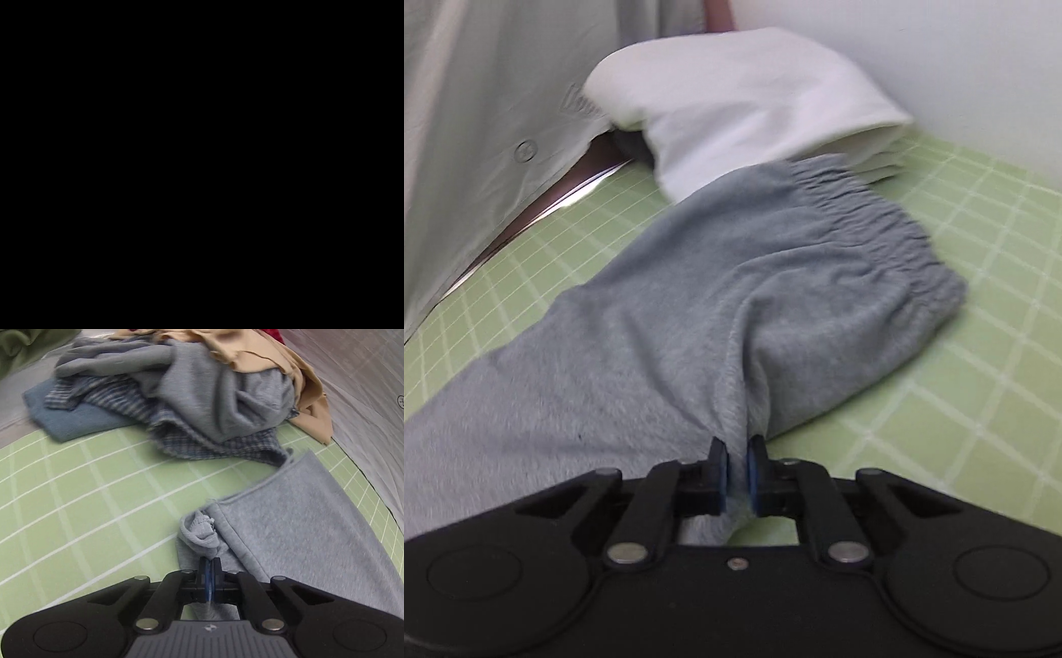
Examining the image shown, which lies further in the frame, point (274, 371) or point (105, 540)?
point (274, 371)

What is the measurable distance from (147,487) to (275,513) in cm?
13.6

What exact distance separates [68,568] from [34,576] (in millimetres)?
34

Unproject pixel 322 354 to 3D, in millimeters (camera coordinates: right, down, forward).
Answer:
(282, -344, 370)

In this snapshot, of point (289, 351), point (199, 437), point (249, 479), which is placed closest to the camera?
point (199, 437)

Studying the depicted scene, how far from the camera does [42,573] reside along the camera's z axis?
0.422 feet

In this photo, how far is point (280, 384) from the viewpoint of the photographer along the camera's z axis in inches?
8.75

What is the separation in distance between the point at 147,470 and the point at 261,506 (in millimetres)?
125

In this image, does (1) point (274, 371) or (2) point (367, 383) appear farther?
(2) point (367, 383)

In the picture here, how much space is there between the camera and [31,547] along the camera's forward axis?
0.137m

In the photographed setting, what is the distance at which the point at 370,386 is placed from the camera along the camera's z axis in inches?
12.33

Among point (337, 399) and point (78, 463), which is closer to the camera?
point (78, 463)

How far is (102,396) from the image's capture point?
0.736ft

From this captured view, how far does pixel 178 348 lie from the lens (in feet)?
0.607

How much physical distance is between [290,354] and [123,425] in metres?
0.312

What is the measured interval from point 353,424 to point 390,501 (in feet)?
0.629

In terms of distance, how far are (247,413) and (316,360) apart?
39.5 centimetres

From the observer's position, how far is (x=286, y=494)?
0.785 feet

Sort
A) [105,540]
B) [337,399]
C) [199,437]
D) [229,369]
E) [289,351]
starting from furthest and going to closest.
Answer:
[337,399] > [289,351] > [199,437] > [229,369] > [105,540]

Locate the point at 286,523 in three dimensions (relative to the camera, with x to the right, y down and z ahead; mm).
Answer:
(89, 31, 213)

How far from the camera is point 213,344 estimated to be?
174mm

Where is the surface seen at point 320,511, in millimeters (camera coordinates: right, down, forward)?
(149, 20, 238)

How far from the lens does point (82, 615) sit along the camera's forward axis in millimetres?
57
